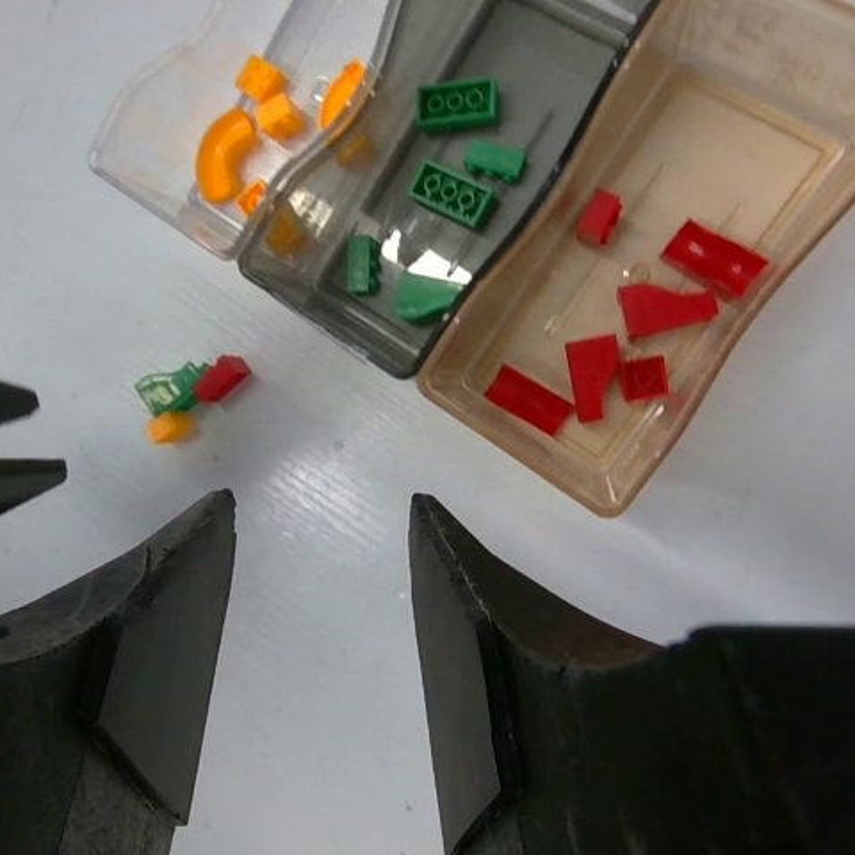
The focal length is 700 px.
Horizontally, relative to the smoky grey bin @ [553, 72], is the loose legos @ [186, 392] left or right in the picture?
left
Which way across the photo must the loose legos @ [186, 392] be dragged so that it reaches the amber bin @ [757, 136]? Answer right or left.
right
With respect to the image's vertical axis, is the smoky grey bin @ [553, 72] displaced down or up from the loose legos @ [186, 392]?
up
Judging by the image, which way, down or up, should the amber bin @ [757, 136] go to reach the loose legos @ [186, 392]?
down
